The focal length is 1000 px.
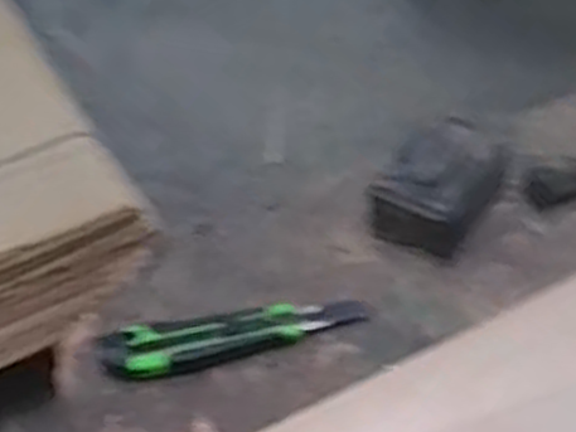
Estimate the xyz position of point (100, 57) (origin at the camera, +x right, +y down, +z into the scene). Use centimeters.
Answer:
(-36.9, -31.6, 213.4)

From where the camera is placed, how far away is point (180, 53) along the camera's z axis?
216.1cm

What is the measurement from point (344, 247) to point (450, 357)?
0.173 metres

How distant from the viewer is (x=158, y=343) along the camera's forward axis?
0.740 meters

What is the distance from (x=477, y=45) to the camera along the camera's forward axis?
208.8 centimetres

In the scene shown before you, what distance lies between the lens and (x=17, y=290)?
1.429 m

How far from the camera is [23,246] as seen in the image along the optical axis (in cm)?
141.5

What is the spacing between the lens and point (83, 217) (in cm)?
146.3

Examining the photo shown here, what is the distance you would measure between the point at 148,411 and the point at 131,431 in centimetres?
2.4

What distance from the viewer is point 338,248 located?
0.806 metres

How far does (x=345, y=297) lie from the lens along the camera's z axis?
775 millimetres

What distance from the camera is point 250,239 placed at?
82.7cm

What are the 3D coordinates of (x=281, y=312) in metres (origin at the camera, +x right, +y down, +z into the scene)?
(-0.003, 0.073, 0.753)

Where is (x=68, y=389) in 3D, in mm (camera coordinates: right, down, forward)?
(-157, 128, 751)
